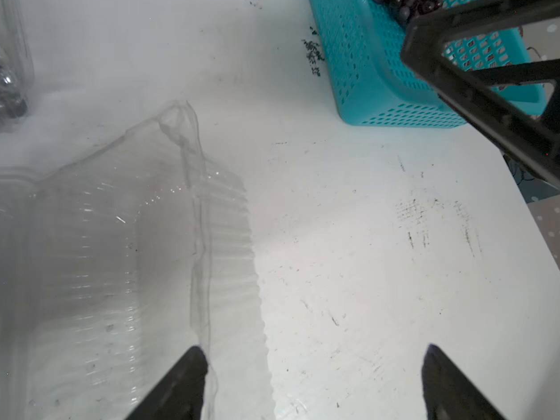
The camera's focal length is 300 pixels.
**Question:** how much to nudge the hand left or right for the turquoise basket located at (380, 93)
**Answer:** Right by 0.061 m

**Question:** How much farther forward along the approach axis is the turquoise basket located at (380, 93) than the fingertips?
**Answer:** Around 0.210 m

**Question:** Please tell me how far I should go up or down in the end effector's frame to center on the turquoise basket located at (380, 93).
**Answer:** Up by 0.040 m

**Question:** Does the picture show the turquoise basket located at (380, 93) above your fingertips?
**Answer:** Yes

